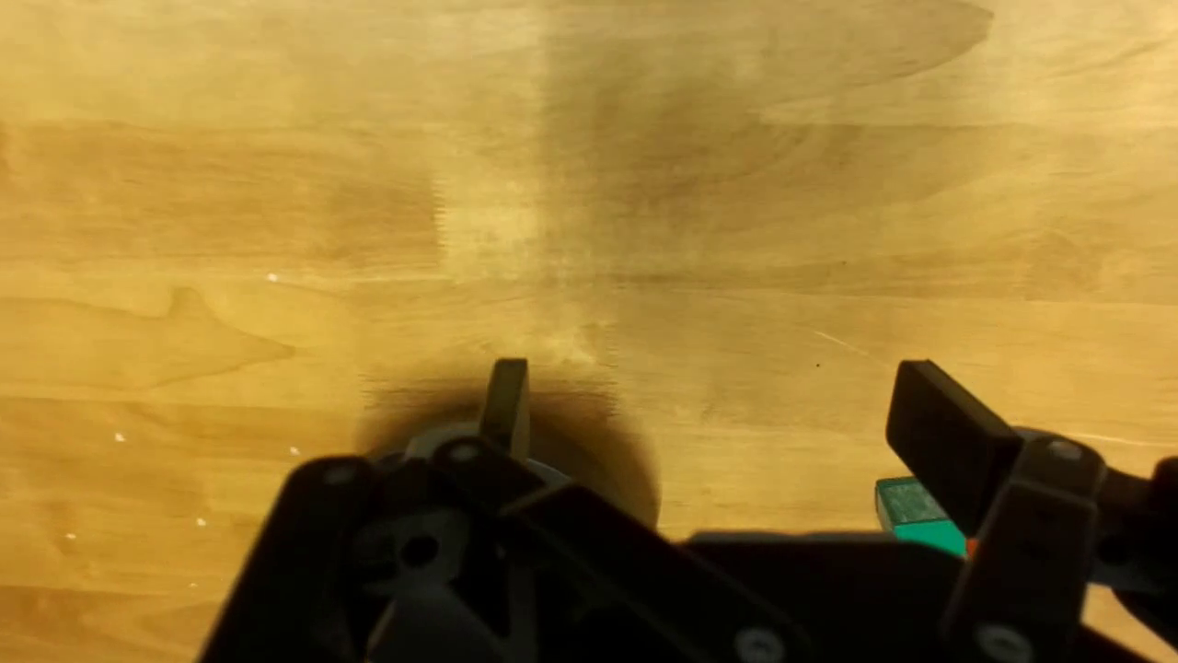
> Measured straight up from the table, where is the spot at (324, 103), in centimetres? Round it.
It's 0 cm up.
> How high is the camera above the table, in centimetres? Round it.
The camera is at 30 cm.
